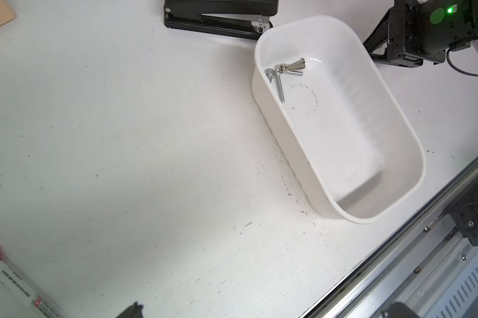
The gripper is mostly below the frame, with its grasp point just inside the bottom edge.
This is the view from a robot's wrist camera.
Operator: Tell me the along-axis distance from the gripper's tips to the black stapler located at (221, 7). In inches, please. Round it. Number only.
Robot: 12
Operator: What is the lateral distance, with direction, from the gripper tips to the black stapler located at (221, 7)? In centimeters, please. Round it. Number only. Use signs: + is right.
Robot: -6
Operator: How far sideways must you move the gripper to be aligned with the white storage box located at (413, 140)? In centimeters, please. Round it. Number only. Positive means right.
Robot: +19
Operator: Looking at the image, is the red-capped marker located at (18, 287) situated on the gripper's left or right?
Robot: left
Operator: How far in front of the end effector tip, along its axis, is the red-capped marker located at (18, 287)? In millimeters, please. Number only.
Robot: 91
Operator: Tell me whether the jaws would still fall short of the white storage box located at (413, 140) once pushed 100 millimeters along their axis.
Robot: yes
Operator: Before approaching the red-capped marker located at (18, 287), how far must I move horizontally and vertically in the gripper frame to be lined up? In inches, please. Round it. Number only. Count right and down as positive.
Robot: -9, +4
